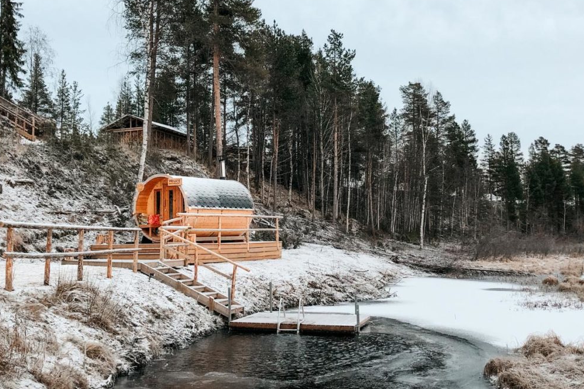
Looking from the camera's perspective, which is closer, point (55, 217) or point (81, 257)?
point (81, 257)

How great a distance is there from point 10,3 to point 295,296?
36802mm

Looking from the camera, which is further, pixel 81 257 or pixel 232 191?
pixel 232 191

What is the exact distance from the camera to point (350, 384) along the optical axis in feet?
25.3

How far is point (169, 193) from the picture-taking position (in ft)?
64.7

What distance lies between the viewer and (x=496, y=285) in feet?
66.7

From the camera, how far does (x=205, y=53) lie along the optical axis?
32.4 m

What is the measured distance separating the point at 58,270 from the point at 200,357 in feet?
15.6

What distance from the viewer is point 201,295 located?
1224 centimetres

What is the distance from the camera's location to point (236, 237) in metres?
20.0

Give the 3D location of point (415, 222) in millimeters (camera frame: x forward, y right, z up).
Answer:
(54682, 14795, -3313)

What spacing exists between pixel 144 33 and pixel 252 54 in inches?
306

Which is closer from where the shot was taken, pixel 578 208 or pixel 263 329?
pixel 263 329

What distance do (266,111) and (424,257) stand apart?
17.1 metres

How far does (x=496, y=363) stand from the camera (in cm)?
817

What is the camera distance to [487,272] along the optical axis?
25.6 meters

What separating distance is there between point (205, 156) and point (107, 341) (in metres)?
32.3

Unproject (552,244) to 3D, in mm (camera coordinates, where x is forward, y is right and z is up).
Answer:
(36088, 20545, -3951)

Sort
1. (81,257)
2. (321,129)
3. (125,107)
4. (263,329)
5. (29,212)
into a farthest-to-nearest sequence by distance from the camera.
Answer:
(125,107) > (321,129) > (29,212) > (263,329) > (81,257)

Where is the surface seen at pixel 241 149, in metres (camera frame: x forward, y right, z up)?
(42.96, -4.76, 4.29)

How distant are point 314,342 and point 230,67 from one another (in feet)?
70.0

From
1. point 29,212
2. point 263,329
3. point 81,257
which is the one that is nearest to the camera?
point 81,257

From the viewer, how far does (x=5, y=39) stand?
36.0 meters
